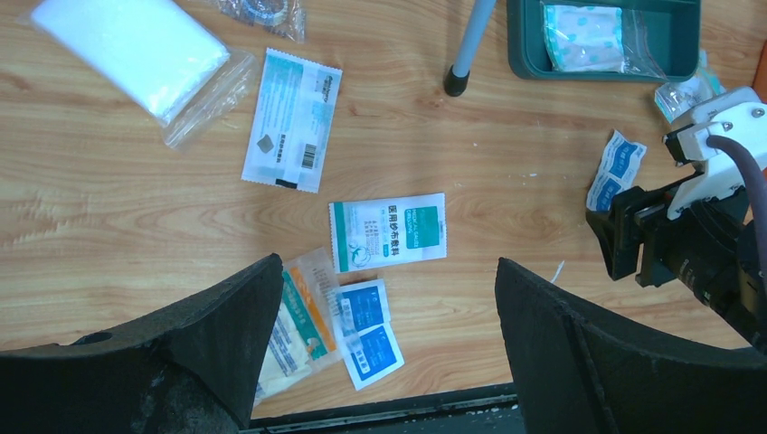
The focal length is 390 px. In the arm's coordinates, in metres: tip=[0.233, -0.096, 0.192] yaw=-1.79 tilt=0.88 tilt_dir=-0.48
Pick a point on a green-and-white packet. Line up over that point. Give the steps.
Green-and-white packet: pixel (387, 231)
Spot straight below the gripper: (322, 230)
Gap right in the image ≈ 0.056 m
Gap up in the image ≈ -0.001 m
Image right, in the arm's axes = (cos(yaw), sin(yaw)) = (cos(-1.79), sin(-1.79)) = (-0.217, -0.976)
Image up, in the arm's axes = (-sin(yaw), cos(yaw)) = (0.976, -0.217)
Move = gap right · image right + gap up · image up = 0.056 · (-0.217, -0.976) + (-0.001) · (0.976, -0.217) = (-0.013, -0.054) m
Target = tip + move = (0.233, -0.096) + (-0.013, -0.054) = (0.220, -0.150) m
Distance to move = √((-0.013)² + (-0.054)²) = 0.056 m
Already lined up (within 0.02 m)? 0.056 ≥ 0.02, so no
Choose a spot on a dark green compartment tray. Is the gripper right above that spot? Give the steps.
Dark green compartment tray: pixel (677, 51)
Spot straight below the gripper: (322, 230)
Gap right in the image ≈ 0.371 m
Gap up in the image ≈ 0.186 m
Image right, in the arm's axes = (cos(yaw), sin(yaw)) = (cos(-1.79), sin(-1.79)) = (-0.217, -0.976)
Image up, in the arm's axes = (-sin(yaw), cos(yaw)) = (0.976, -0.217)
Move = gap right · image right + gap up · image up = 0.371 · (-0.217, -0.976) + 0.186 · (0.976, -0.217) = (0.101, -0.402) m
Target = tip + move = (0.233, -0.096) + (0.101, -0.402) = (0.334, -0.498) m
Distance to move = √(0.101² + (-0.402)²) = 0.414 m
Lined up (within 0.02 m)? 0.414 ≥ 0.02, so no
